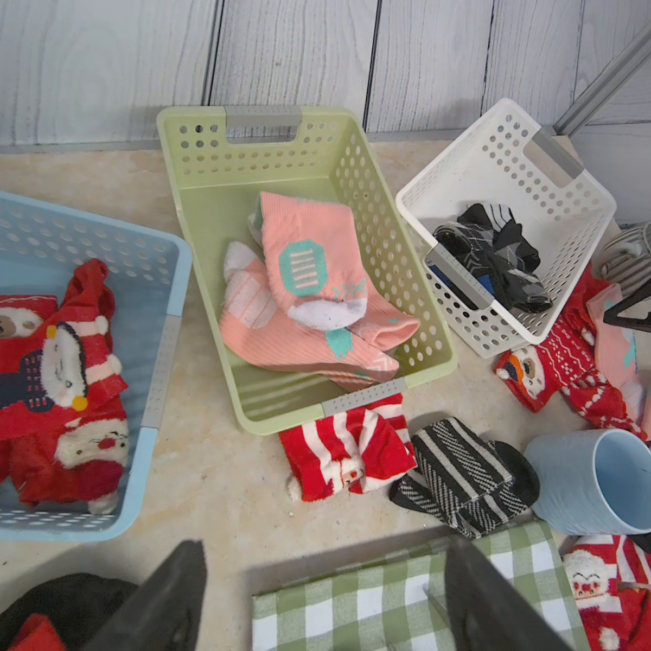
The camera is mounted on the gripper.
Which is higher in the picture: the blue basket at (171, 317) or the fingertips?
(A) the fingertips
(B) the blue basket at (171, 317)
B
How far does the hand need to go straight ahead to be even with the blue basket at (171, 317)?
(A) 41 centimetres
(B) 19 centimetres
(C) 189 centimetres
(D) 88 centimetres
B
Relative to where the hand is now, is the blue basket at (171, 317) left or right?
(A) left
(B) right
A
